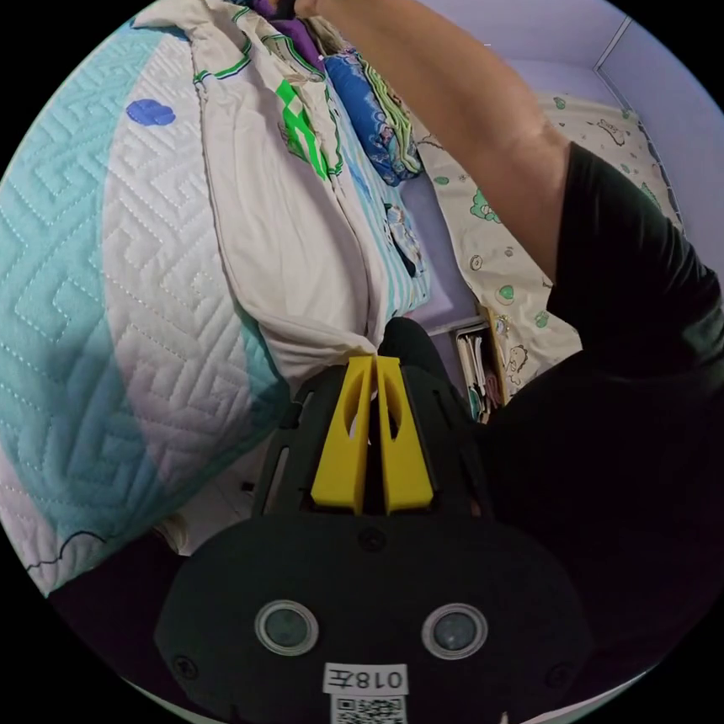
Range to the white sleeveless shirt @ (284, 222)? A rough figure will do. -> 17 centimeters.
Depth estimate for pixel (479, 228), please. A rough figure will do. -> 99 centimeters.
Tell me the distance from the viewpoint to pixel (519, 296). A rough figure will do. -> 106 centimeters.
